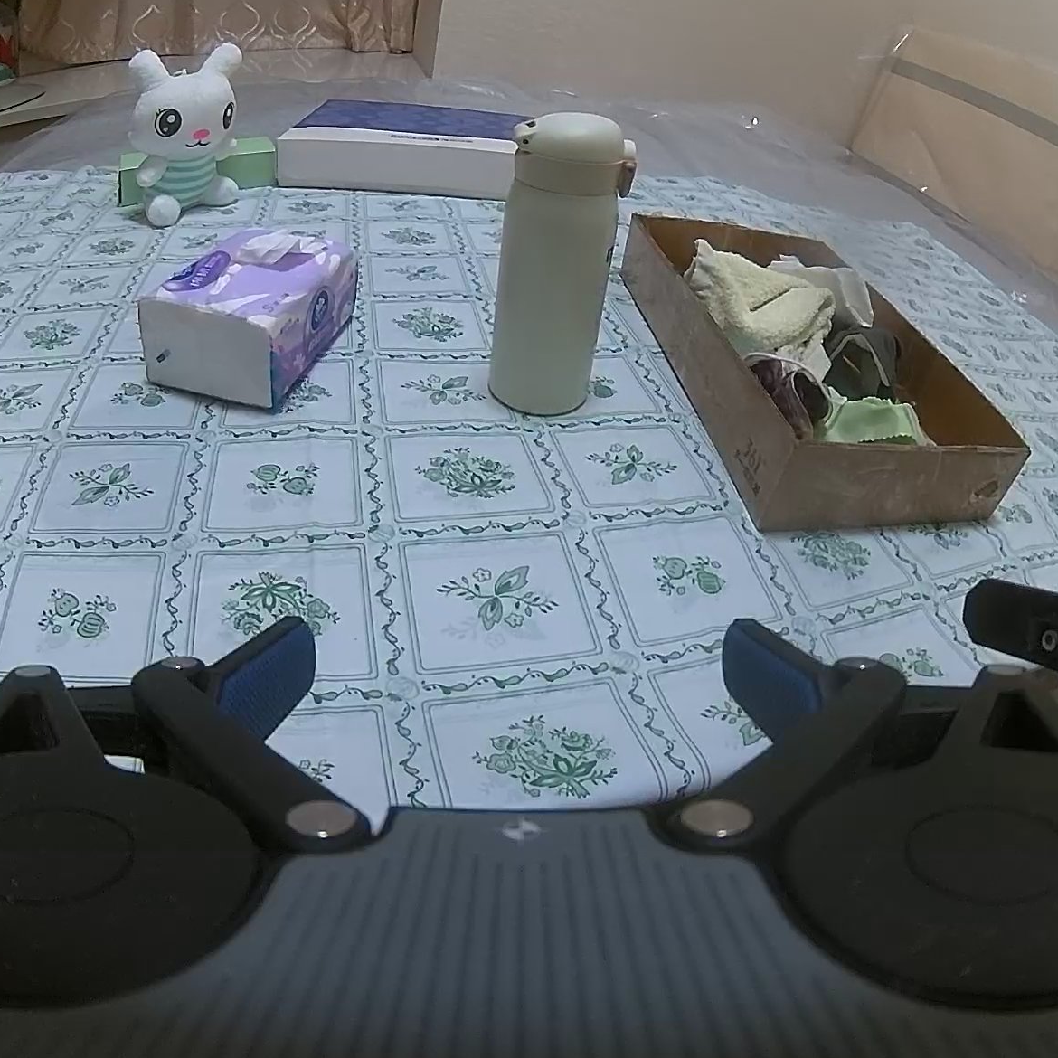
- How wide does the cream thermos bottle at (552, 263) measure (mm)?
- 66 millimeters
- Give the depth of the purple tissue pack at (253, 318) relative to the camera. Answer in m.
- 0.357 meters
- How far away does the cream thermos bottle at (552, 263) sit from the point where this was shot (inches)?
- 14.7 inches
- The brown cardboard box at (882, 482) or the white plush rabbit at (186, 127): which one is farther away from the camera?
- The white plush rabbit
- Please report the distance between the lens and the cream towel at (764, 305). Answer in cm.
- 49.7 centimeters
